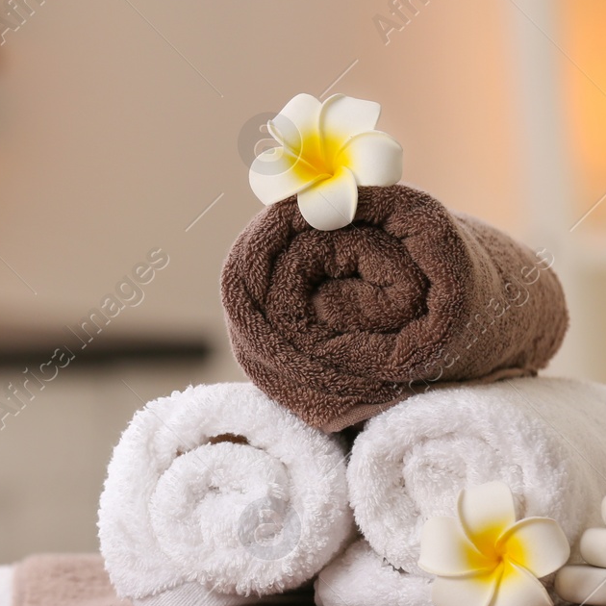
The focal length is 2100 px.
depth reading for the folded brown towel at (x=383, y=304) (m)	0.905
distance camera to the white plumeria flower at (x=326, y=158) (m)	0.918
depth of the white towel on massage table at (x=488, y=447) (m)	0.904
